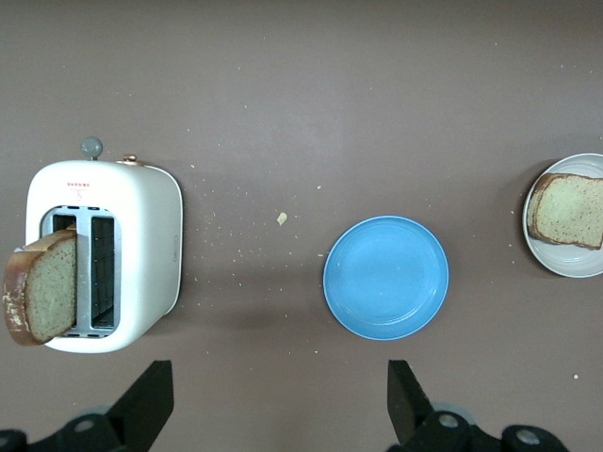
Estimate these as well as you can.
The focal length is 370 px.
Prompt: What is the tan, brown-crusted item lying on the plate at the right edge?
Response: It is a slice of bread.

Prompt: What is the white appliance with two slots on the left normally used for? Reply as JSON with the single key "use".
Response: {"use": "toasting bread"}

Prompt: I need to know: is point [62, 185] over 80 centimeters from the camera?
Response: No.

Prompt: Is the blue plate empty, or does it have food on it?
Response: Empty

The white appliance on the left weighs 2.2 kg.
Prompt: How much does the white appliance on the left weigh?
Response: 2.2 kg

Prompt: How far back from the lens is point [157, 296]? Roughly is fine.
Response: 47 centimeters.

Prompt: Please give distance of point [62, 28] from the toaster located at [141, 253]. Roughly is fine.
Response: 38 centimeters.

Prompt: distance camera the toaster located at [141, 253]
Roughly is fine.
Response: 41 centimeters.

